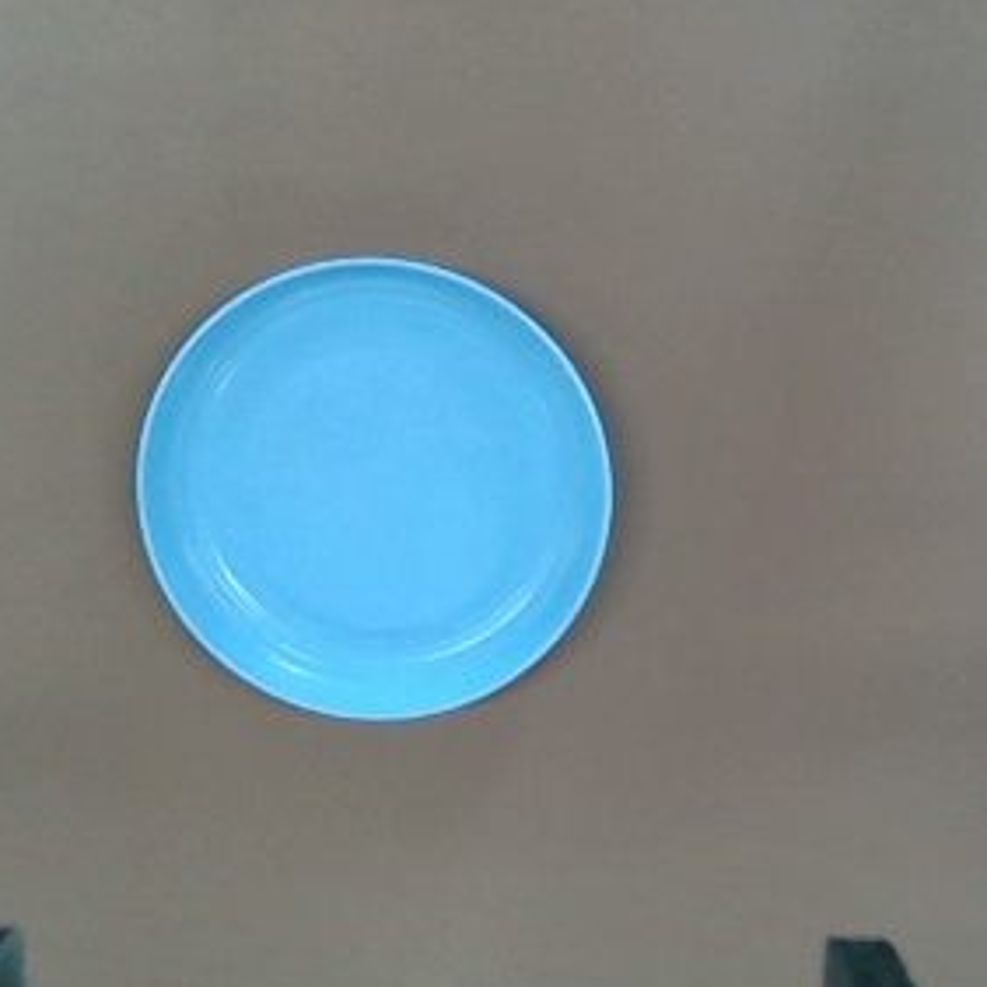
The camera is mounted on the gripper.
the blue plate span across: 20 cm
